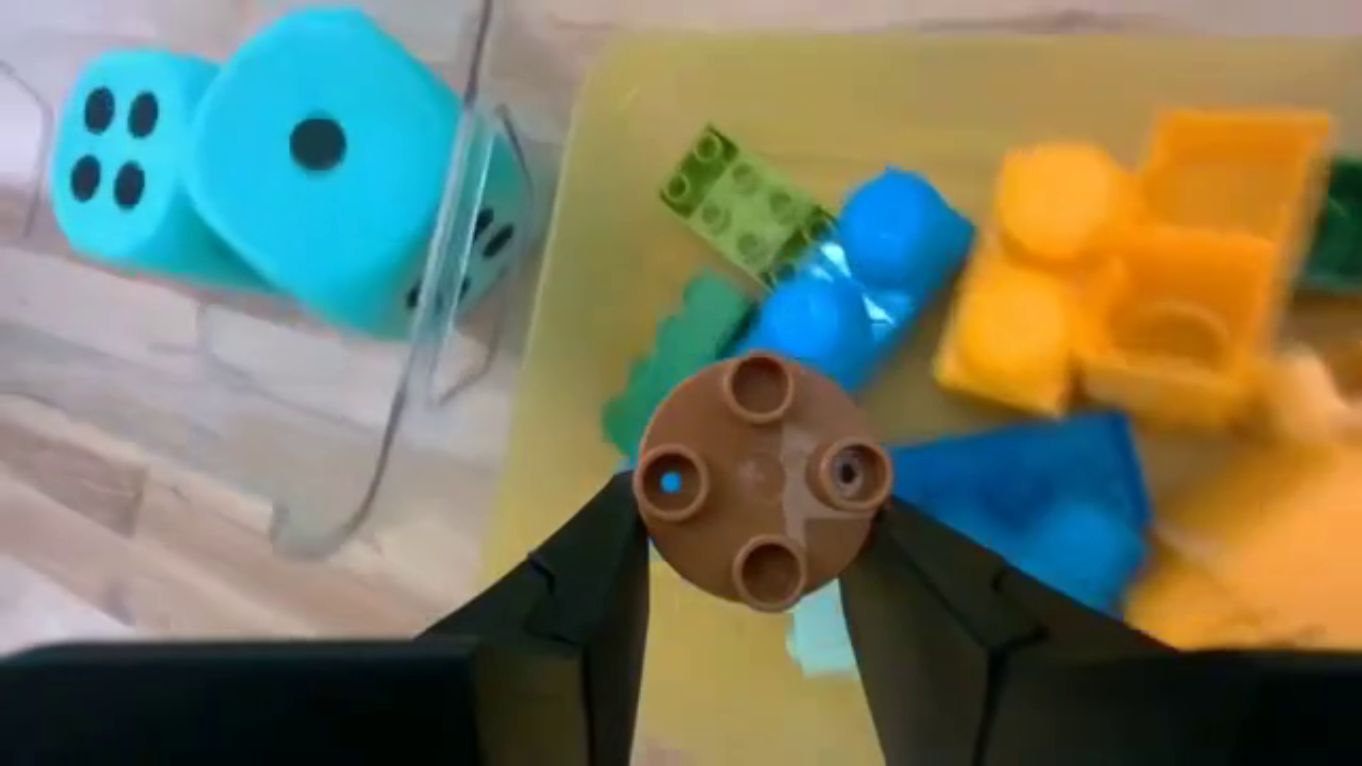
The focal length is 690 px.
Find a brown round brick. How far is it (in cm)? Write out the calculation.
Position in the image: (760, 479)
Edges: (703, 590), (813, 371)
Span in pixels = √((813 - 703)² + (590 - 371)²) = 245 px
Actual span ≈ 3.2 cm
Depth = focal length × actual span / span in pixels = 690 × 3.2 / 245 = 9.0 cm
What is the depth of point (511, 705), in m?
0.043
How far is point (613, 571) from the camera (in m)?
0.072
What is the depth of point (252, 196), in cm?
20.1
